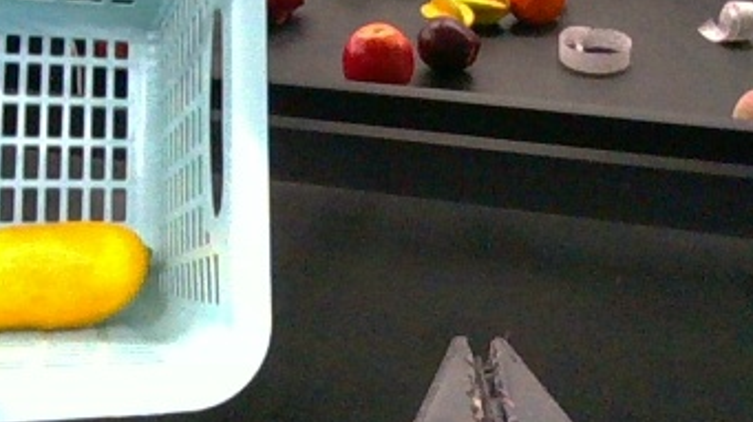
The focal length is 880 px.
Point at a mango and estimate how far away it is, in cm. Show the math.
Position in the image: (18, 277)
Edge pixels: (39, 223), (43, 329)
Size in pixels = √((43 − 39)² + (329 − 223)²) = 106 px
Real size ≈ 6.1 cm
Distance from the camera = focal length × real size ÷ size in pixels = 880 × 6.1 ÷ 106 = 50.6 cm
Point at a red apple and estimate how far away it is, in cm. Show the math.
Position in the image: (376, 56)
Edge pixels: (343, 53), (414, 53)
Size in pixels = 414 − 343 = 71 px
Real size ≈ 9.0 cm
Distance from the camera = focal length × real size ÷ size in pixels = 880 × 9.0 ÷ 71 = 111.5 cm
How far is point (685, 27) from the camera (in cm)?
128.5
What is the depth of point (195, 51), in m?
0.48
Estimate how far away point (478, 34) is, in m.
1.28
